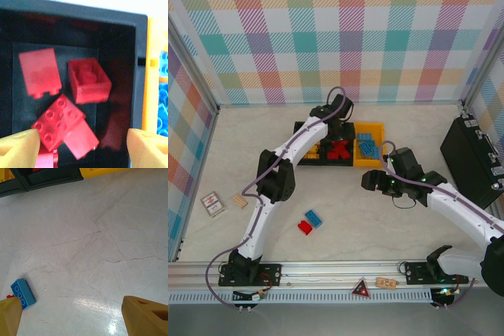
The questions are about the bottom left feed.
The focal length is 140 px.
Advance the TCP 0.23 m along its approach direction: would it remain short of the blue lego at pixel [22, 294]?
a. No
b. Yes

a

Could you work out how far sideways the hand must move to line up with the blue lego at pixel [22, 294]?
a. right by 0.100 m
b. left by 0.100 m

b

